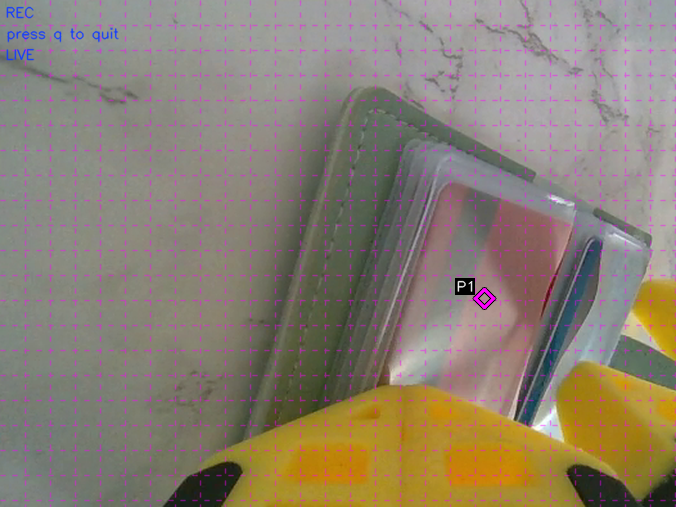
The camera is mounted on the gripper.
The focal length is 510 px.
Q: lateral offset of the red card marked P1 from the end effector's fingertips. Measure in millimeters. 17 millimeters to the right, roughly.
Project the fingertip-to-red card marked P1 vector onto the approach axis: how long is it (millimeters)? 19 millimeters.
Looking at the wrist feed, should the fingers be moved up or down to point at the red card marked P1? I'd say up.
